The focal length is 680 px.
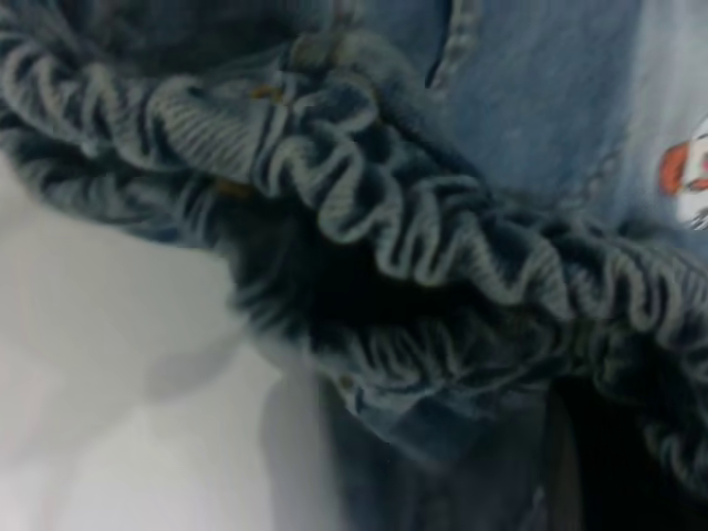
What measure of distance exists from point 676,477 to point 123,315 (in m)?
0.10

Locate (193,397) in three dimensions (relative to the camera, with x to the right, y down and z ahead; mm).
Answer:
(-38, 28, 152)

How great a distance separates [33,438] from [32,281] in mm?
31

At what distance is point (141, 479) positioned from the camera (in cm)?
14.8

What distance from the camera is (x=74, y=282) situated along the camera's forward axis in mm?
133

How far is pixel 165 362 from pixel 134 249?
26mm

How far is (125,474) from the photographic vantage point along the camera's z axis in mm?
146

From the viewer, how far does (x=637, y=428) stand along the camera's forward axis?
4.24 inches

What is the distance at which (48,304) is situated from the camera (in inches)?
5.16

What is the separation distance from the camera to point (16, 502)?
0.13 metres

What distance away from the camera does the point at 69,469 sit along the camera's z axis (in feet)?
0.46

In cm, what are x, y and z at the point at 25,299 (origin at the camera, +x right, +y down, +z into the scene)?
(-6.3, 0.5, 12.9)

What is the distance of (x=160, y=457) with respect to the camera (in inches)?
5.91

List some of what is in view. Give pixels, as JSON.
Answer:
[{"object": "ruffled elastic band", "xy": [443, 237]}]

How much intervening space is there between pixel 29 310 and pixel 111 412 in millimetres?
27
